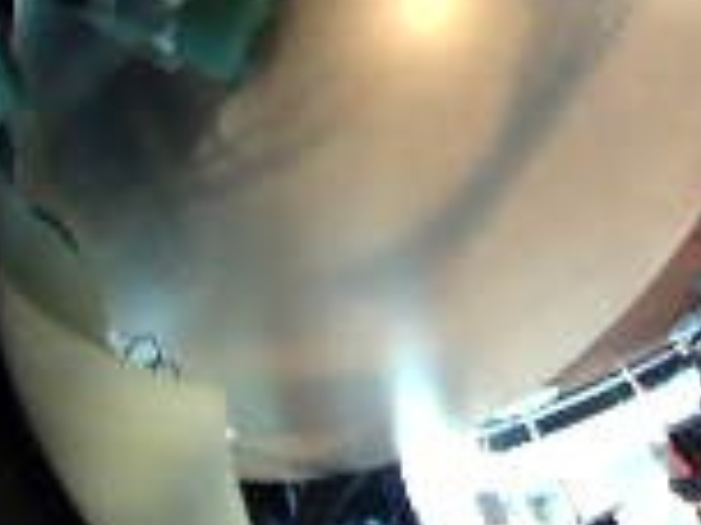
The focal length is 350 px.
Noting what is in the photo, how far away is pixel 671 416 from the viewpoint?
218.8 cm

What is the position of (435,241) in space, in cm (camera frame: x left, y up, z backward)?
(-2.6, 0.6, -11.4)

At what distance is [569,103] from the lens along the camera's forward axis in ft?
0.236

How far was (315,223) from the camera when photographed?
0.361ft

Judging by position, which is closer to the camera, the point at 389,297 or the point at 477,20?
the point at 477,20

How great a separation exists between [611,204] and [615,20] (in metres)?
0.071

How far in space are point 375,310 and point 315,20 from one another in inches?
3.97

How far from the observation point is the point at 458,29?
0.064 metres

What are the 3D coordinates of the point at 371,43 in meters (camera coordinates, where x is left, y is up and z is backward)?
(0.000, 0.045, -0.070)

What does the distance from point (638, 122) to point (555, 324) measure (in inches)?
4.77

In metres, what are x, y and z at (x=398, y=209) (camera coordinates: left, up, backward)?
(-0.013, 0.015, -0.104)

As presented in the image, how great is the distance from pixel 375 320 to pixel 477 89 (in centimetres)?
9.9

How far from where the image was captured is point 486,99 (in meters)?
0.075

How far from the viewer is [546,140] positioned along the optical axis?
0.081m

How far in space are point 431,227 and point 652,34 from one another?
8.8 cm

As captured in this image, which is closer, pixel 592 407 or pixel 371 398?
pixel 371 398

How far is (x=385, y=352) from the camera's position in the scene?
0.168m

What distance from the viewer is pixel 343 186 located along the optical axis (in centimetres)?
9.9

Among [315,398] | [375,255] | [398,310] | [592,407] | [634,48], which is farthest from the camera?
[592,407]

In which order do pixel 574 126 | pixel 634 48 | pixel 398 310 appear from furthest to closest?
pixel 398 310, pixel 574 126, pixel 634 48

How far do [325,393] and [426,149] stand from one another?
15.4cm

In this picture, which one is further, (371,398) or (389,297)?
(371,398)

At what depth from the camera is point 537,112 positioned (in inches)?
2.98
